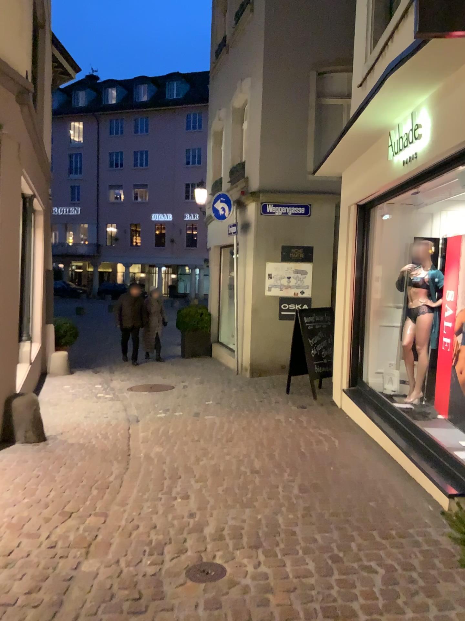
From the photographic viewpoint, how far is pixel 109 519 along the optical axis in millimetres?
3193

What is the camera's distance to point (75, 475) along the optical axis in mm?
3938

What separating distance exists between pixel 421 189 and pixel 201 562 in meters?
3.67

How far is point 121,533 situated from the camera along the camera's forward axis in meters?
3.00

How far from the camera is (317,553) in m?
2.75

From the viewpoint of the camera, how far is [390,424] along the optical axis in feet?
16.4

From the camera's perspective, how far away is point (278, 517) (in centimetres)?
323

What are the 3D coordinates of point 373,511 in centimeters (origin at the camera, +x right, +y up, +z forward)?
(90, -132, 329)

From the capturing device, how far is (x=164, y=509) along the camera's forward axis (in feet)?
11.0

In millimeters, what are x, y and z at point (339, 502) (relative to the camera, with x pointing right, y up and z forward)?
(720, -1327, 3457)

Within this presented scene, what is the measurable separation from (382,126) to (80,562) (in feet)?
12.8

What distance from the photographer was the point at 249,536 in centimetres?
296

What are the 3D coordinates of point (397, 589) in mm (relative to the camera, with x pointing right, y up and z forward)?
(775, -1334, 2414)

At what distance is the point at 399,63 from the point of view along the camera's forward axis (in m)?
3.11
